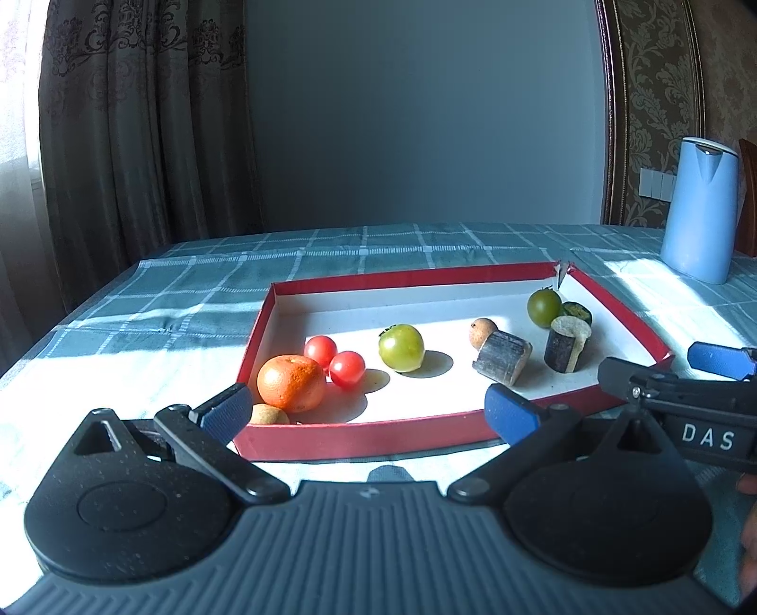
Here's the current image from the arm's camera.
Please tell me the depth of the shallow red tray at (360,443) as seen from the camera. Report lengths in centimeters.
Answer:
17.9 cm
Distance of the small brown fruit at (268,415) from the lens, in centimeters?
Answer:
19.0 cm
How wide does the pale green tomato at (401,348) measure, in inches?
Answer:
1.3 in
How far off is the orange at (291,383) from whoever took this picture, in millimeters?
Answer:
203 mm
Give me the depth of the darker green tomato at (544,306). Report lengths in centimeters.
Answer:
28.8 cm
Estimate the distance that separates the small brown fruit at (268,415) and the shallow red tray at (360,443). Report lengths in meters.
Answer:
0.055 m
